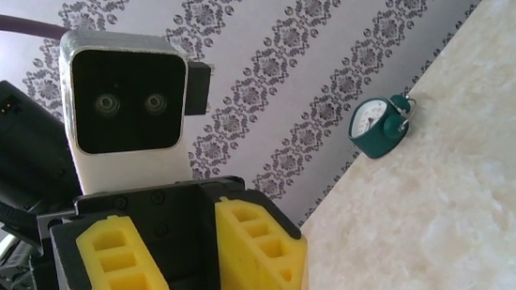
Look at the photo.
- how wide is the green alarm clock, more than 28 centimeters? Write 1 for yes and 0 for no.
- 0
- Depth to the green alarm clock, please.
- Around 55.0 centimeters.
